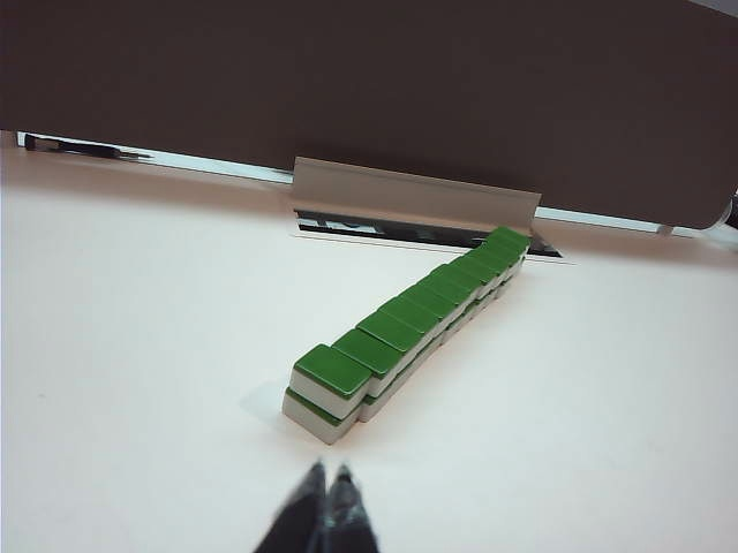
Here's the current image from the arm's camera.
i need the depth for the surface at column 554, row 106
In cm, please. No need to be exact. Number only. 73
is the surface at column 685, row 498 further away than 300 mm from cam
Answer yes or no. Yes
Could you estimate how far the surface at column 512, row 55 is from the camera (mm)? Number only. 671
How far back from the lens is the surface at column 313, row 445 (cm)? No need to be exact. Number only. 34
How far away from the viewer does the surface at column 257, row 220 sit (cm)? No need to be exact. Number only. 60
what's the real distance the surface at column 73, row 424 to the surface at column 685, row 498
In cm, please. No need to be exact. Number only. 42
